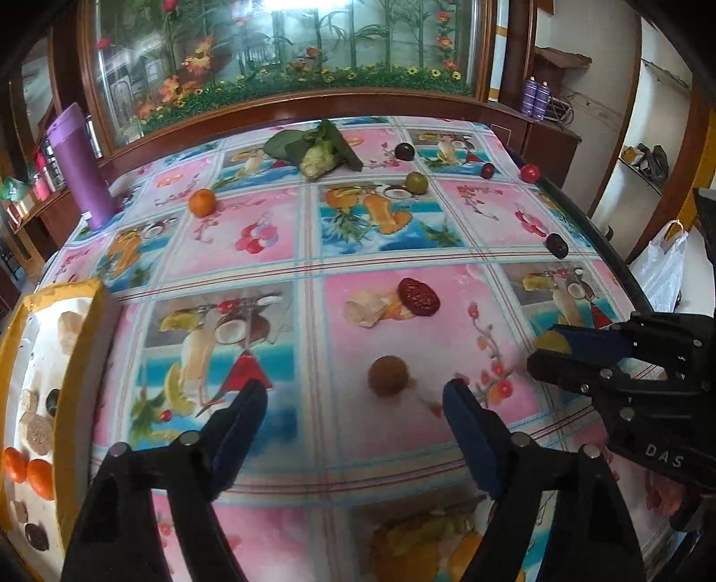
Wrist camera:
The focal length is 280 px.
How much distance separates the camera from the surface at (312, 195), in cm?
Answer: 27.1 centimeters.
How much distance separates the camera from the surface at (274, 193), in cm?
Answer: 27.8 centimeters.
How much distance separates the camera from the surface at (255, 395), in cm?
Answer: 10.0 centimeters.
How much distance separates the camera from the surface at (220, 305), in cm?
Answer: 18.4 centimeters.
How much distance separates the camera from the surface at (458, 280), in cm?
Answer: 19.6 centimeters.
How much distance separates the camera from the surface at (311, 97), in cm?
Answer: 84.4 centimeters.
